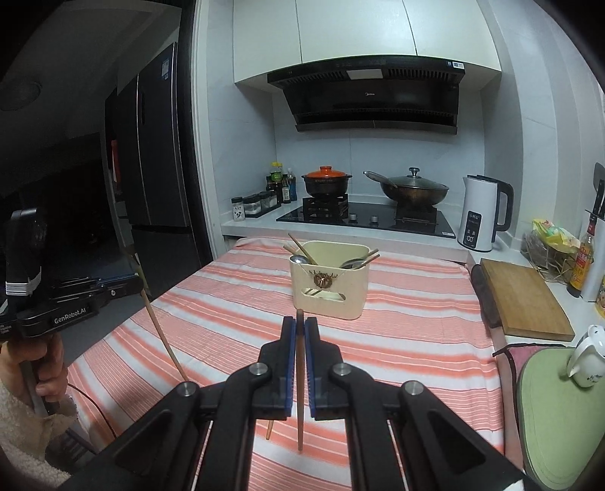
Tell me which of the spot at (260, 170) and the spot at (431, 291) sits nearer to the lens. the spot at (431, 291)
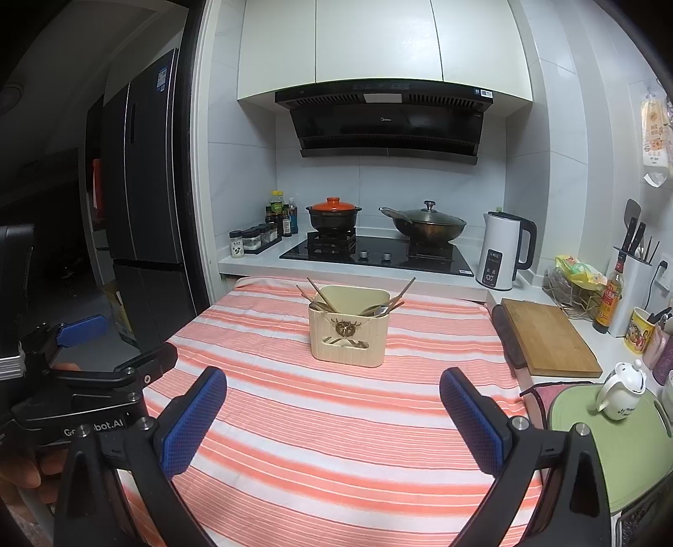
Tell me which of the spot at (233, 190) and the spot at (357, 236) sits nearer to the lens. the spot at (233, 190)
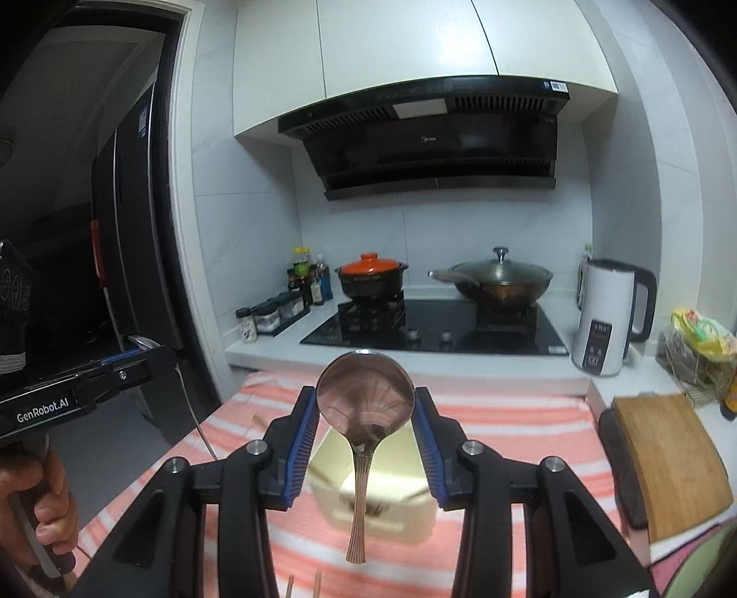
Tell me which of the spot at (273, 318) and the spot at (251, 387) sits nearer to the lens. the spot at (251, 387)
